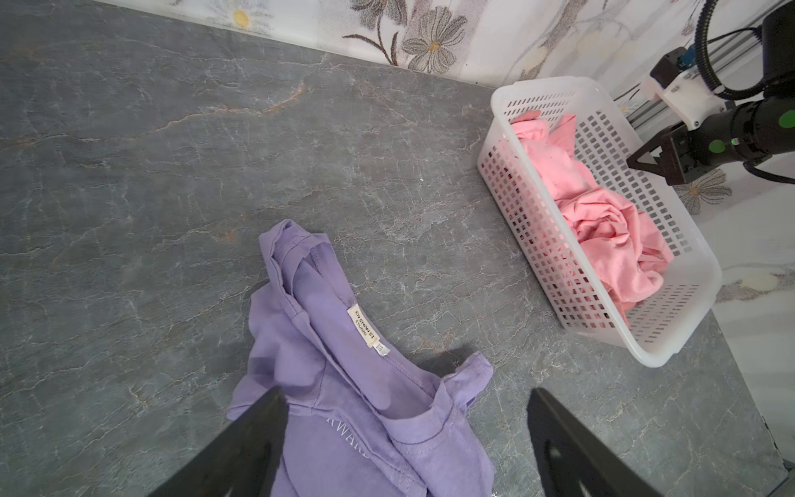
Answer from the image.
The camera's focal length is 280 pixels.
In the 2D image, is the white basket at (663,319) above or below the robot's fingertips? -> In the 2D image, the white basket at (663,319) is above the robot's fingertips.
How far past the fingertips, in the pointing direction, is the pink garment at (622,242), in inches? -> 11.1 in along the approach axis.
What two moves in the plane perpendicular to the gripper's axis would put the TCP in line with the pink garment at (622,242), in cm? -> In the gripper frame, pointing the fingers straight at the pink garment at (622,242) calls for a shift of 30.1 cm to the right and 8.1 cm down.
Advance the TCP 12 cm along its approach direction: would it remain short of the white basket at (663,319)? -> yep
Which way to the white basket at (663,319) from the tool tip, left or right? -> Confirmed: right.
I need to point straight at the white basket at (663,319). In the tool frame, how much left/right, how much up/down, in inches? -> It's 13.4 in to the right and 6.2 in down in the gripper's frame.
